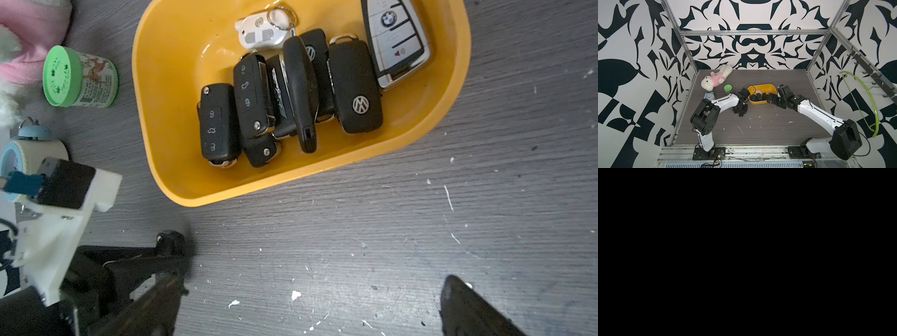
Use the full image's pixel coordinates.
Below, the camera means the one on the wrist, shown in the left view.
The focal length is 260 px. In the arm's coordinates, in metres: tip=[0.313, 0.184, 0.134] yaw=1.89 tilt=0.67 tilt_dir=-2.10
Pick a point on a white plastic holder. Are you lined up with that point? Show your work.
White plastic holder: at (54, 238)
Going straight down, the gripper lands at: (393, 210)
Gap right in the picture ≈ -0.212 m
Gap up in the picture ≈ -0.017 m
Picture right, in the arm's axes = (cos(yaw), sin(yaw)) = (cos(1.89), sin(1.89)) = (-0.314, 0.949)
Picture up, in the arm's axes = (-sin(yaw), cos(yaw)) = (-0.949, -0.314)
Move = gap right × picture right + gap up × picture up = -0.212 × (-0.314, 0.949) + (-0.017) × (-0.949, -0.314) = (0.083, -0.196) m
New position = tip + move = (0.313, 0.184) + (0.083, -0.196) = (0.396, -0.012) m
Length of the move = √(0.083² + (-0.196)²) = 0.213 m
Lined up (within 0.02 m)? 0.213 ≥ 0.02, so no
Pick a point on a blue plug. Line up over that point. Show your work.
Blue plug: at (21, 183)
Going straight down, the gripper lands at: (393, 210)
Gap right in the picture ≈ -0.221 m
Gap up in the picture ≈ 0.022 m
Picture right, in the arm's axes = (cos(yaw), sin(yaw)) = (cos(1.89), sin(1.89)) = (-0.314, 0.949)
Picture up, in the arm's axes = (-sin(yaw), cos(yaw)) = (-0.949, -0.314)
Move = gap right × picture right + gap up × picture up = -0.221 × (-0.314, 0.949) + 0.022 × (-0.949, -0.314) = (0.049, -0.217) m
New position = tip + move = (0.313, 0.184) + (0.049, -0.217) = (0.362, -0.033) m
Length of the move = √(0.049² + (-0.217)²) = 0.222 m
Lined up already (within 0.02 m)? 0.222 ≥ 0.02, so no
